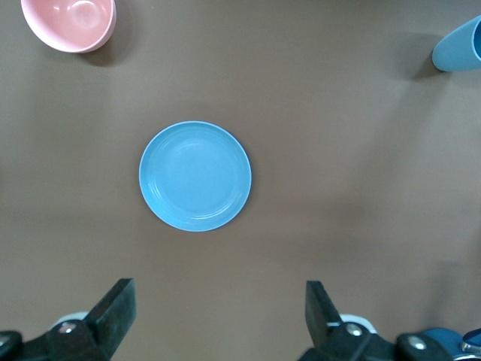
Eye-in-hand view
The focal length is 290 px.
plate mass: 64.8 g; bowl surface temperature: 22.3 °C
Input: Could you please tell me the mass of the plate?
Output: 64.8 g
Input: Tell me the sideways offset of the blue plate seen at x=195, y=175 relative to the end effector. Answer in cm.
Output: 7.2 cm to the left
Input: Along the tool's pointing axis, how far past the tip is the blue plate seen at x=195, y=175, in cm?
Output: about 38.0 cm
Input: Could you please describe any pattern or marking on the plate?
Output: The plate looks plain, with a smooth surface and a raised rim.
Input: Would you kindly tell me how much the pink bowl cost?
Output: I can't tell from the photo
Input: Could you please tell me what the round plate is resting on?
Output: A plain brownish-grey surface
